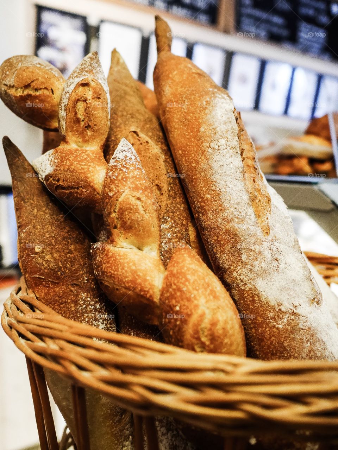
viewer distance to the baguette near <145, 274> (centimetres): 48.4
